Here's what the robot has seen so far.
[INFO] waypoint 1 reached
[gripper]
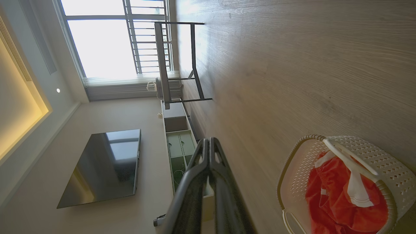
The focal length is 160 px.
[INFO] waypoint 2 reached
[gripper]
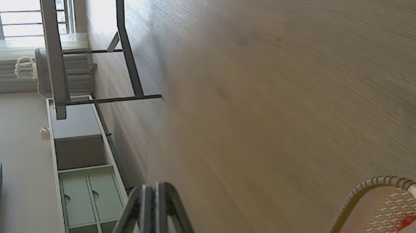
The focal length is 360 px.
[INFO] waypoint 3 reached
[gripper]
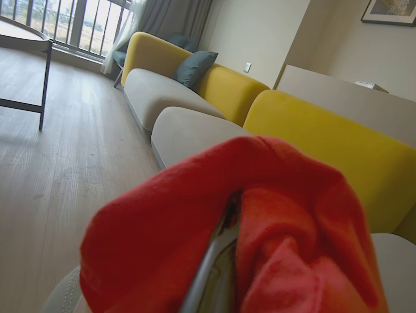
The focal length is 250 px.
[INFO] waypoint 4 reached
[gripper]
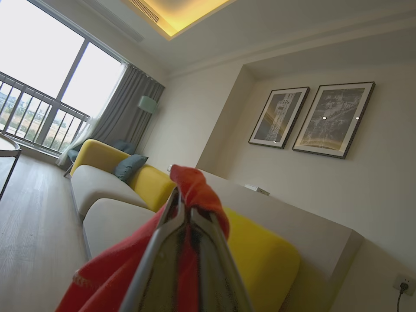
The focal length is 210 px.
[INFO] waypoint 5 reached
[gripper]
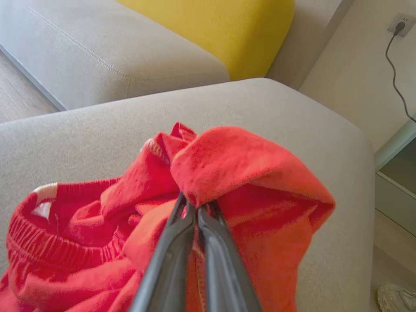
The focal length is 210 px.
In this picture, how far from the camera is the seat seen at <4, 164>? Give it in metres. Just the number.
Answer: 0.20
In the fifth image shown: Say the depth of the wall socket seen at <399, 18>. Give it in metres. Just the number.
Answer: 0.92
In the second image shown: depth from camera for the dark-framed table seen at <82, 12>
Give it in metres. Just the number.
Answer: 3.35
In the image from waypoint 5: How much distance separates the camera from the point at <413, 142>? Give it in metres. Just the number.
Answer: 1.04
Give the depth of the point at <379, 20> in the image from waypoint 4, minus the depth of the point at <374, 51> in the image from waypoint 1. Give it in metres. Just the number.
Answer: 1.04
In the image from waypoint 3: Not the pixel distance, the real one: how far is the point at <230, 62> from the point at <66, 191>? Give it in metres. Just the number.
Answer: 1.99
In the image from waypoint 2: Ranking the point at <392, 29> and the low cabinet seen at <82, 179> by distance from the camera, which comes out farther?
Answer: low cabinet seen at <82, 179>
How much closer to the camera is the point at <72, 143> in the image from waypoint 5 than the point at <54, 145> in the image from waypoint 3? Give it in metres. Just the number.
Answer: 1.04
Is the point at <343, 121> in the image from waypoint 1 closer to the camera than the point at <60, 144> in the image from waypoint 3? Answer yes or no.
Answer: Yes
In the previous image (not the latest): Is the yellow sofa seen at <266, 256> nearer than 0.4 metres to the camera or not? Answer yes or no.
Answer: No
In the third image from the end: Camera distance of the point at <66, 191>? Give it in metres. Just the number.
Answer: 1.01
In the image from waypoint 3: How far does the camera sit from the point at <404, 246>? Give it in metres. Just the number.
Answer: 0.69
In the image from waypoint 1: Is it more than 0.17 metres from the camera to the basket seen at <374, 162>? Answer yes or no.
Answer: Yes
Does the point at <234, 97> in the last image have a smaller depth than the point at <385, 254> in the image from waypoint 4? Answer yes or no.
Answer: Yes
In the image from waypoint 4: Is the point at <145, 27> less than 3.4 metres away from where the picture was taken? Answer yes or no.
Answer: Yes
